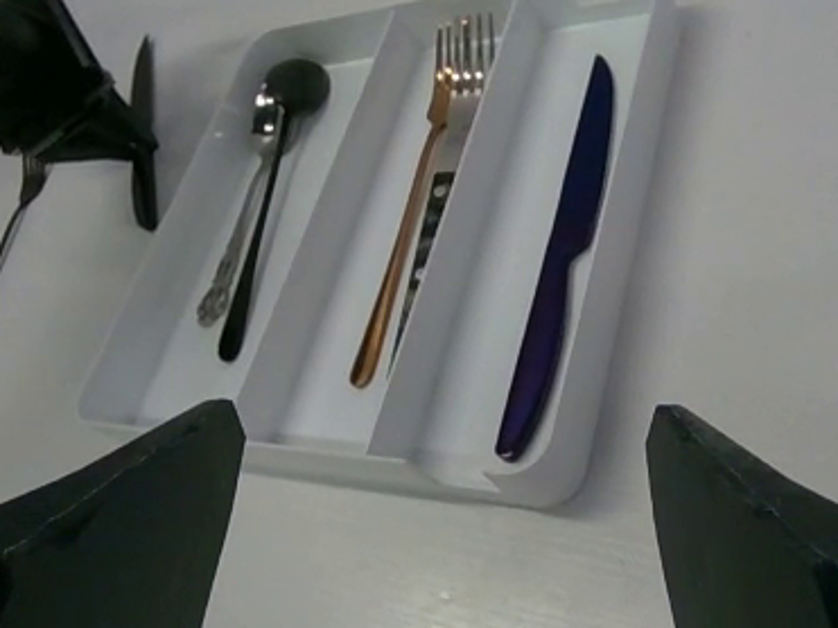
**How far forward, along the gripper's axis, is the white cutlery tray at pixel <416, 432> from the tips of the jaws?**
The forward distance from the fingertips along the gripper's pointing direction to the white cutlery tray at pixel <416, 432> is 12.1 centimetres.

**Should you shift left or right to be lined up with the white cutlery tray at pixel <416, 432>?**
The lateral correction needed for the white cutlery tray at pixel <416, 432> is to the left.

